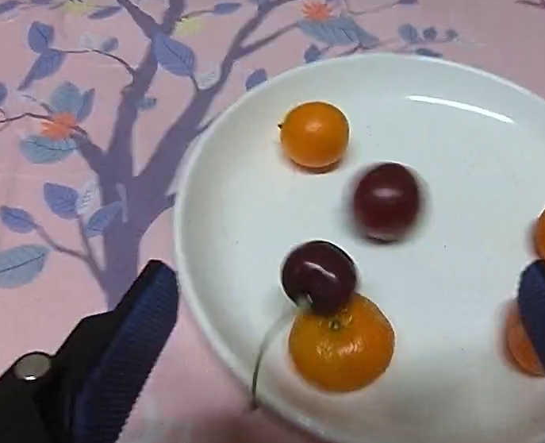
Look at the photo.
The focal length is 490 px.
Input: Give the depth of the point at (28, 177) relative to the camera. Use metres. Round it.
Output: 0.29 m
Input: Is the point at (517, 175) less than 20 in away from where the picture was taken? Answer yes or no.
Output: yes
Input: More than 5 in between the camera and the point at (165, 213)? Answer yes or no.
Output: yes
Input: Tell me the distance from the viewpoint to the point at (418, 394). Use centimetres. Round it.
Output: 20 cm
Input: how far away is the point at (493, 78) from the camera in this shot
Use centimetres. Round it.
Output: 29 cm
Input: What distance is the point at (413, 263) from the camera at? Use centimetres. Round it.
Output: 24 cm
